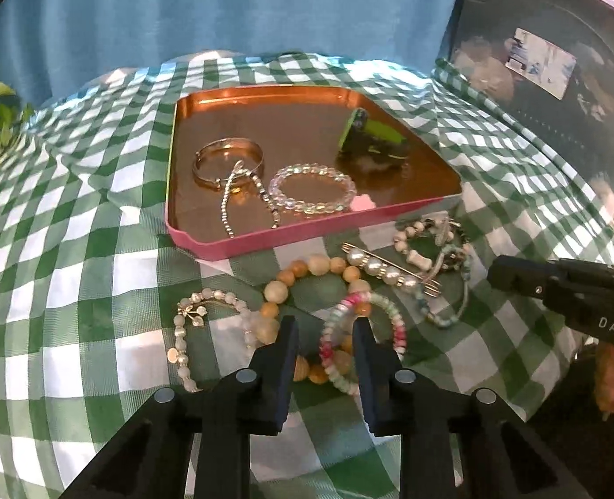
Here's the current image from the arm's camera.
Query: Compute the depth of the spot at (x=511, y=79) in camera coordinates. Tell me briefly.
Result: The depth at the spot at (x=511, y=79) is 37.7 centimetres.
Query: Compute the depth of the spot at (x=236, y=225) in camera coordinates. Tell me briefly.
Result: The depth at the spot at (x=236, y=225) is 17.9 centimetres.
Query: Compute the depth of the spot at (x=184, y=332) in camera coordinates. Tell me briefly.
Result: The depth at the spot at (x=184, y=332) is 12.7 centimetres.
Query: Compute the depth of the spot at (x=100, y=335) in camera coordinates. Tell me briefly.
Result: The depth at the spot at (x=100, y=335) is 11.6 centimetres.
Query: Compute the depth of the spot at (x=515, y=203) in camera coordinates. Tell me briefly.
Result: The depth at the spot at (x=515, y=203) is 23.2 centimetres.
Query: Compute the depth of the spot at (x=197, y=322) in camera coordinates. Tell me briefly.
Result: The depth at the spot at (x=197, y=322) is 13.2 centimetres.
